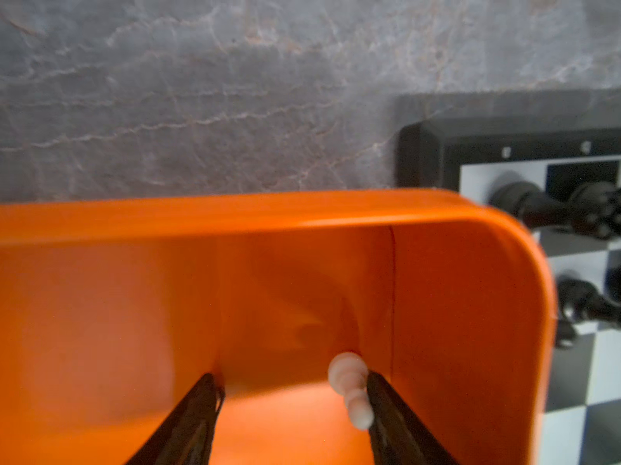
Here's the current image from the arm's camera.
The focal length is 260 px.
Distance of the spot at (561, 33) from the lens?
Around 10.7 centimetres
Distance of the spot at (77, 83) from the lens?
Around 7.5 centimetres
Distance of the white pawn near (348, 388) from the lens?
Around 9.0 centimetres
